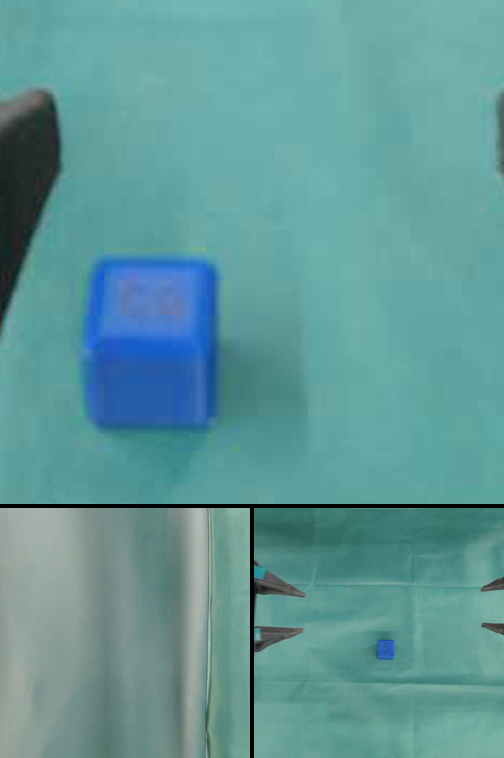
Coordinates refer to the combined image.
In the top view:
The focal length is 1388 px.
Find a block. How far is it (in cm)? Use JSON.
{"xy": [154, 340], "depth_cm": 40.1}
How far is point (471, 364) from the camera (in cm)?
45.0
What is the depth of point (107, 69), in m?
0.546
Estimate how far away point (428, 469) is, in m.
0.420
